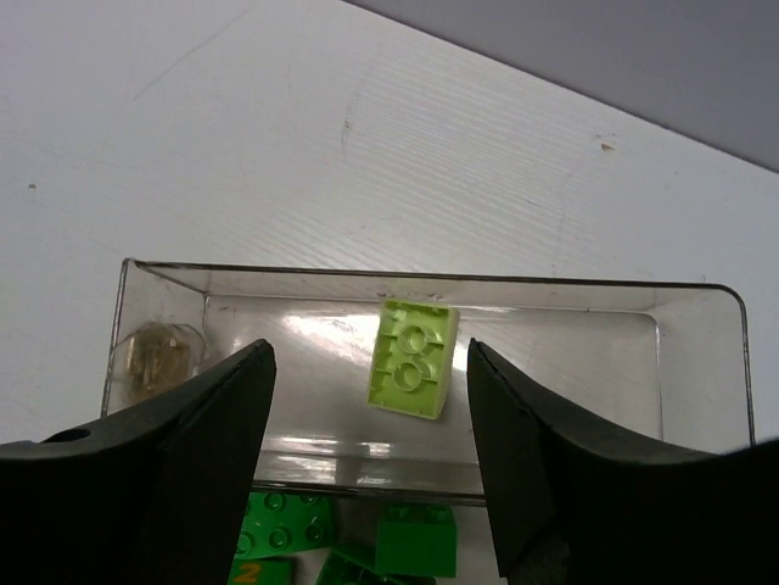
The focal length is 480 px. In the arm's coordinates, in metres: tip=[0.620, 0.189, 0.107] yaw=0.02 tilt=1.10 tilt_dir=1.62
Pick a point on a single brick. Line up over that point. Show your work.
Single brick: pixel (414, 361)
Going straight down, the gripper lands at: (382, 366)
Error right in the image: about 0.013 m
Error up in the image: about 0.002 m
Image right, in the arm's axes = (cos(yaw), sin(yaw)) = (cos(0.02), sin(0.02)) = (1.000, 0.020)
Image up, in the arm's axes = (-sin(yaw), cos(yaw)) = (-0.020, 1.000)
Move = error right * image right + error up * image up = 0.013 * (1.000, 0.020) + 0.002 * (-0.020, 1.000) = (0.013, 0.002) m
New position = tip + move = (0.620, 0.189) + (0.013, 0.002) = (0.633, 0.191) m
Length of the move = sqrt(0.013^2 + 0.002^2) = 0.013 m
Lined up already (within 0.02 m)? 0.013 < 0.02, so yes
